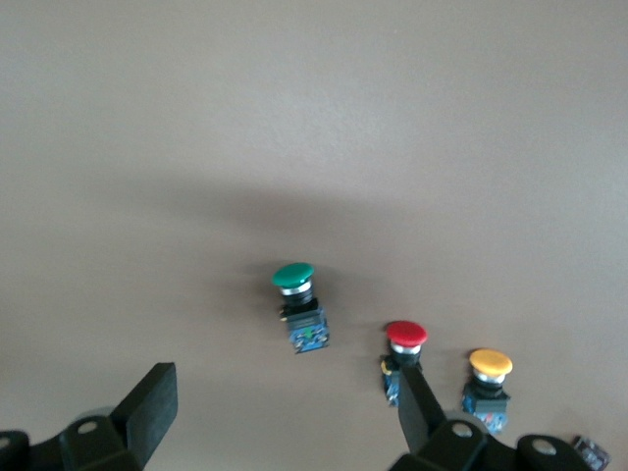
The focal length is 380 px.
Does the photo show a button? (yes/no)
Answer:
Yes.
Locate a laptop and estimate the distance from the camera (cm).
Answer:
Not found.
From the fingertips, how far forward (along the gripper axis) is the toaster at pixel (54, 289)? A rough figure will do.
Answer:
Not in this picture.
